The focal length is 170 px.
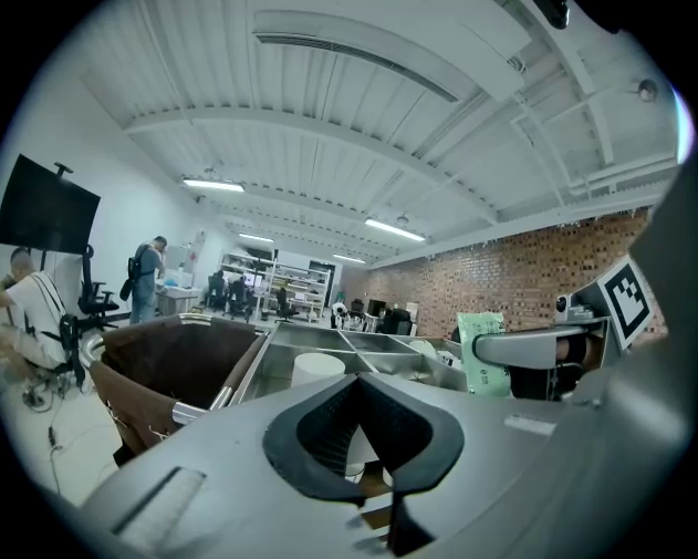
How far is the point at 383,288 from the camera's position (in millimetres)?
4553

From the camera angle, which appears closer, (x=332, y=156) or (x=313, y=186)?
(x=332, y=156)

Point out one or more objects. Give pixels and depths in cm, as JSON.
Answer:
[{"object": "packet", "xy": [489, 380], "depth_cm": 11.3}]

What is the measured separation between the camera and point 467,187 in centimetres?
176.8

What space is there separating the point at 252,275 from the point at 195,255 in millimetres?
1460

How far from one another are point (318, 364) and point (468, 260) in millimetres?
3094

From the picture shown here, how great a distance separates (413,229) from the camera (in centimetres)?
332.0

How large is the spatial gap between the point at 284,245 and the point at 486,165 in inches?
167.67

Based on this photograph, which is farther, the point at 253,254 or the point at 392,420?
the point at 253,254

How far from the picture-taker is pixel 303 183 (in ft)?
8.029

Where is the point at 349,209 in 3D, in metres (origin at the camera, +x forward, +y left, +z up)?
(3.037, 0.001, 1.329)

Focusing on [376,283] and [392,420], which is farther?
[376,283]

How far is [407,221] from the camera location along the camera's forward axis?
2.406m

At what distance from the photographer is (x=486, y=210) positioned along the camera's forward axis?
1909 mm

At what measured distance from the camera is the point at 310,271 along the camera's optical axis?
13.370 ft

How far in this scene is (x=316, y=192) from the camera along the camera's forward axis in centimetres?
266.6

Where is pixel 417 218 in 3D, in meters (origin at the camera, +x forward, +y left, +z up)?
(2.838, -1.256, 1.121)

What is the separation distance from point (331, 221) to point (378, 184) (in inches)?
67.26
